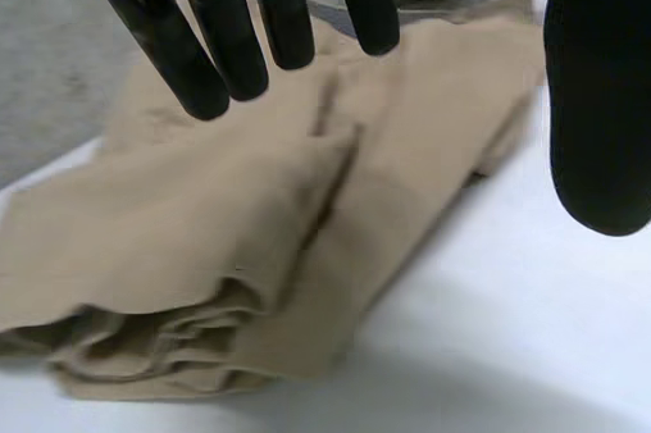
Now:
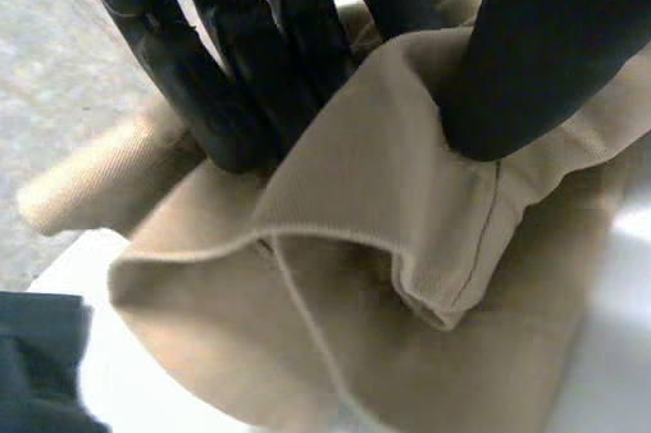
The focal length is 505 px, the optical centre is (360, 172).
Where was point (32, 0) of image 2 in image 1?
out of view
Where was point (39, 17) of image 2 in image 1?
out of view
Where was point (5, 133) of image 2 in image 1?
out of view
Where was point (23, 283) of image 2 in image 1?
out of view
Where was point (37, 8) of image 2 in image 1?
out of view
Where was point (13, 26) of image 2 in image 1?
out of view
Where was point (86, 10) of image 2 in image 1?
out of view
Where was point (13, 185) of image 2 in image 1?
out of view
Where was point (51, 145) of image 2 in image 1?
out of view
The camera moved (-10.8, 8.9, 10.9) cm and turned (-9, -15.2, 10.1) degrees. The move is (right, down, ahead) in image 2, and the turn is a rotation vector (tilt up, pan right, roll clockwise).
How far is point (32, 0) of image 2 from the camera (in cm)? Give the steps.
Match in image 1: out of view, so can't triangulate
Depth: about 46.6 cm
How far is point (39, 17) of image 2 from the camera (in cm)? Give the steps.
Match in image 1: out of view, so can't triangulate
Depth: about 47.1 cm
